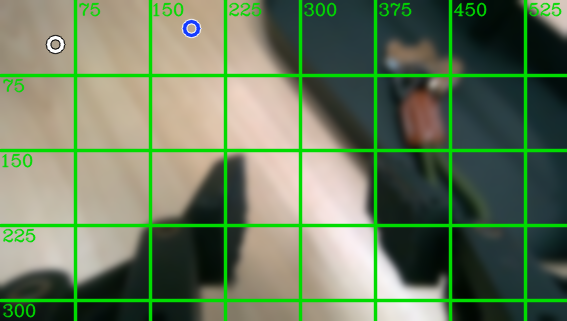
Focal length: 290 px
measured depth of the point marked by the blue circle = 23.7 centimetres
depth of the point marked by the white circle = 23.3 centimetres
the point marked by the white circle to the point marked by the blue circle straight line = 11.0 centimetres
